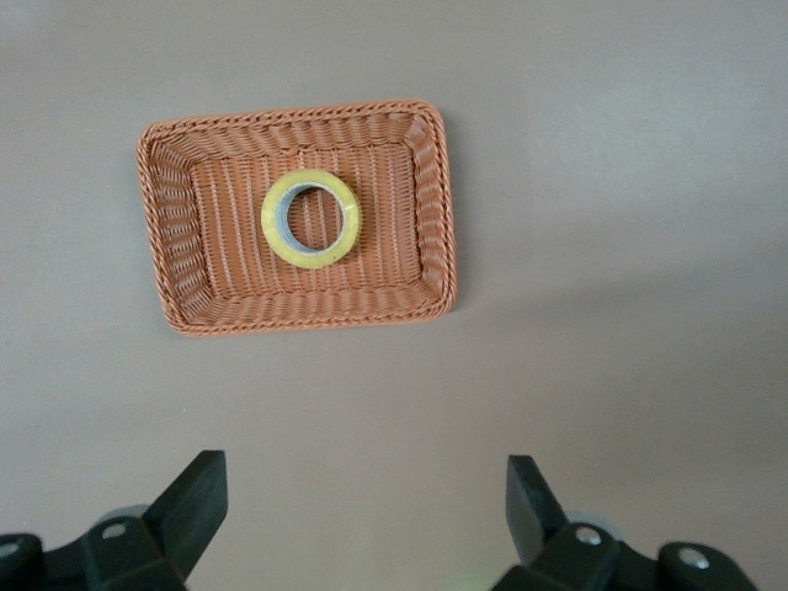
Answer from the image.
(1) If someone assumed the brown basket at (x=209, y=169) was exactly as large as the tape at (x=277, y=202), would they overestimate or underestimate the size of the brown basket at (x=209, y=169)?
Solution: Underestimate.
(2) Suppose the brown basket at (x=209, y=169) and the tape at (x=277, y=202) traded containers that were each made to measure. Which would end up with spare room, the brown basket at (x=209, y=169) or the tape at (x=277, y=202)?
Solution: The tape.
(3) Suppose the right side of the image were blacked out. Would the part of the brown basket at (x=209, y=169) be hidden?
Solution: No.
